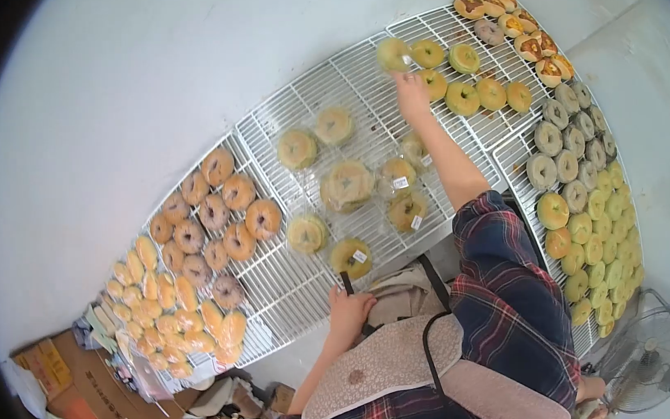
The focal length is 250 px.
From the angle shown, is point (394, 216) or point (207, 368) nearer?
point (394, 216)

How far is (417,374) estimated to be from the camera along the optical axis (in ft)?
0.723

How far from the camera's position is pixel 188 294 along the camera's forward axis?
0.653 m

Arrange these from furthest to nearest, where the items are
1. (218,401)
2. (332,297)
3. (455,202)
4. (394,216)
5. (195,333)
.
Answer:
1. (218,401)
2. (195,333)
3. (394,216)
4. (332,297)
5. (455,202)

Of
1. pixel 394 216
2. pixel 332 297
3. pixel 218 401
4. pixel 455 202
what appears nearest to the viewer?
pixel 455 202

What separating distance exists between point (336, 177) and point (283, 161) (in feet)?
0.494

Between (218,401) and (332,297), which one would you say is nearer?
(332,297)

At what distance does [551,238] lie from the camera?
0.520m

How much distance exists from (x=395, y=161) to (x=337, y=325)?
0.369 meters

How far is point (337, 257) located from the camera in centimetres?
58.4

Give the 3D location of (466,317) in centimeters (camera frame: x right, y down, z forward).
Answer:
(14.5, 12.0, 23.6)

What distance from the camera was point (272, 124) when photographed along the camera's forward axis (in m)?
0.653

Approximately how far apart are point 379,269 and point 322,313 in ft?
0.669

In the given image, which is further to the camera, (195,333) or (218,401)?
(218,401)

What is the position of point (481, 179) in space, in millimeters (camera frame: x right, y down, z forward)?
(229, -51, 347)

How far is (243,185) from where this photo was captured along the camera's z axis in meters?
0.617

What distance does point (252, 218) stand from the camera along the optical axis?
0.611 meters

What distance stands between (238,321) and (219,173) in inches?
16.23

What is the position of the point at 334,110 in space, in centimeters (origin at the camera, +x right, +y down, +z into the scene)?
(-0.5, -24.3, 58.9)

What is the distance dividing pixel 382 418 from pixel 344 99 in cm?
66.5

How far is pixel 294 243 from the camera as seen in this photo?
0.602 metres

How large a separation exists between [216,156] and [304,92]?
0.298 metres

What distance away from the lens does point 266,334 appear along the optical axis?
2.192ft
